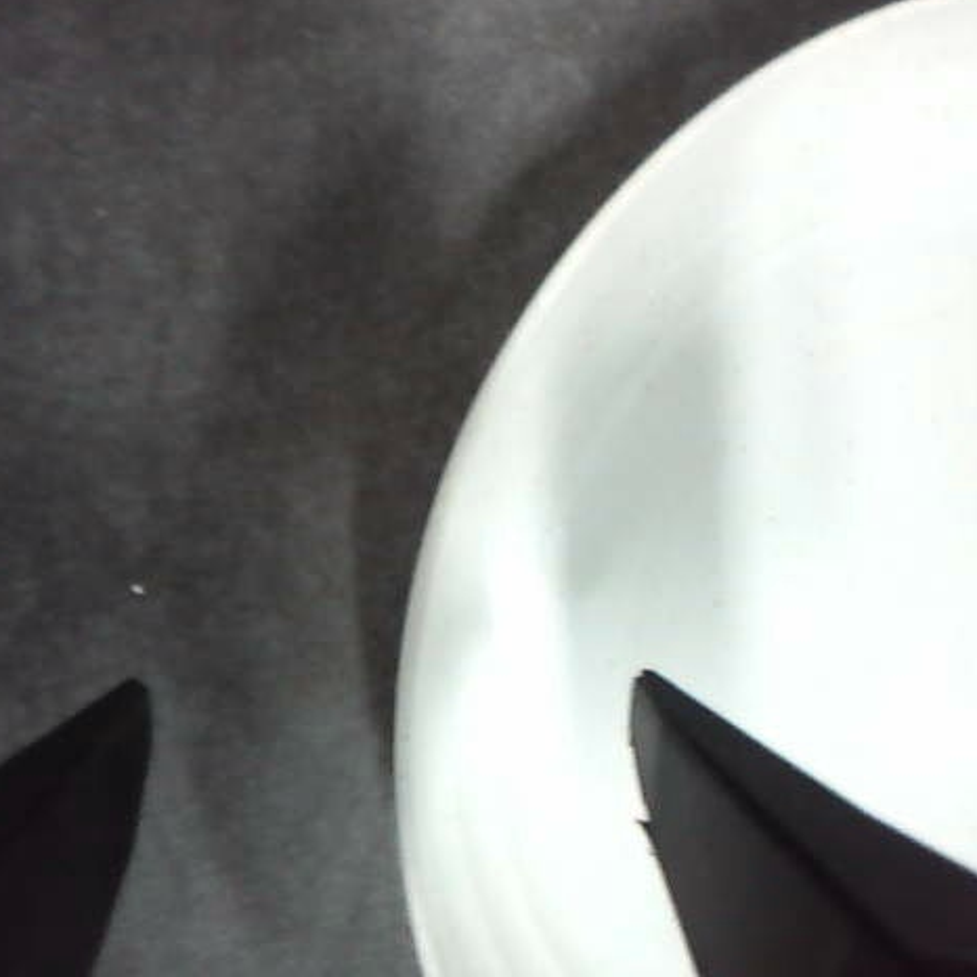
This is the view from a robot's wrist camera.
How far would my fingertips travel in a straight line to get to the white plate at x=797, y=497?
(A) 1.8 centimetres
(B) 6.9 centimetres
(C) 13.4 centimetres
(D) 3.5 centimetres
Answer: B
